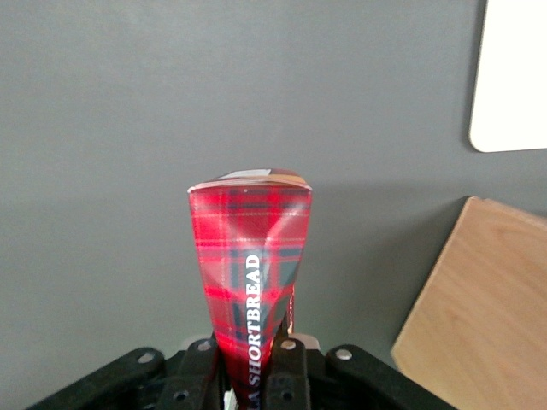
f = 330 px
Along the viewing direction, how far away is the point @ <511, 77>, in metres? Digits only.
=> 0.520
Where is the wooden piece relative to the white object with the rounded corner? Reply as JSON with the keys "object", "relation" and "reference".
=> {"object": "wooden piece", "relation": "below in the photo", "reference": "white object with the rounded corner"}
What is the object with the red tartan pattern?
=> It is a package of shortbread.
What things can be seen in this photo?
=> A red tartan package held by a black gripper, a light wooden piece and a white object with a rounded corner are in view against a grey surface.
